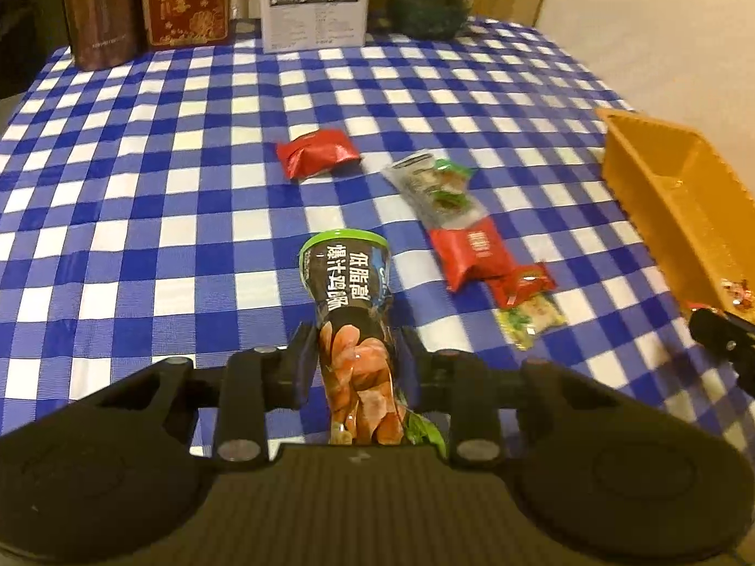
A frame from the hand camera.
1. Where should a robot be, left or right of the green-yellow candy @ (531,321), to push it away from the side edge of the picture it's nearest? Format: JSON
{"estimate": "right"}
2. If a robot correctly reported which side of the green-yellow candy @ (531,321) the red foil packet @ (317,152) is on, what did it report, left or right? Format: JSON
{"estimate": "left"}
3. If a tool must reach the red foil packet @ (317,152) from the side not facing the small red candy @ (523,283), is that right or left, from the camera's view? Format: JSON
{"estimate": "left"}
